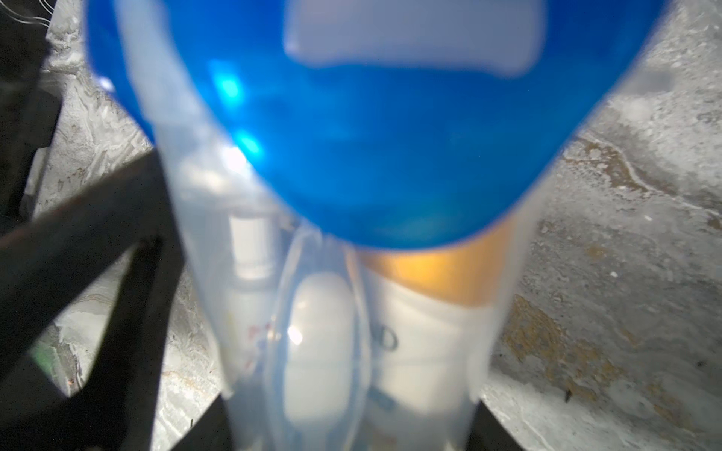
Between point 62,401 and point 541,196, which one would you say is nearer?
point 62,401

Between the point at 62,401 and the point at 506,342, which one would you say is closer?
the point at 62,401

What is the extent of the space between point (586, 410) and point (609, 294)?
5.4 cm

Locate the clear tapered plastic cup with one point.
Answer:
[331, 351]

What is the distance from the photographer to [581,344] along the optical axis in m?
0.13

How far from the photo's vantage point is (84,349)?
0.26 meters

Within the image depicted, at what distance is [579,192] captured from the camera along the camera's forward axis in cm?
13.7

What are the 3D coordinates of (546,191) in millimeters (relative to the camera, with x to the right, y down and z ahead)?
(112, -15, 143)

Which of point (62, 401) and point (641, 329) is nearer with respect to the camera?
point (62, 401)

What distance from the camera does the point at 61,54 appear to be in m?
0.36

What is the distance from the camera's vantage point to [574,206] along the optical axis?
137mm

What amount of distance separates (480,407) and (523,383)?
0.290ft

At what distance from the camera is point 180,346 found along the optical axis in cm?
21.4

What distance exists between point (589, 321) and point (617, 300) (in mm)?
16

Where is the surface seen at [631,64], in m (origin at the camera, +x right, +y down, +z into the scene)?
(0.166, -0.085, 0.148)

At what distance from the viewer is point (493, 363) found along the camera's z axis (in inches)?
5.47

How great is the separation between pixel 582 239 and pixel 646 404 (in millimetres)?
73

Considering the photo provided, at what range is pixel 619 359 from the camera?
4.82 inches
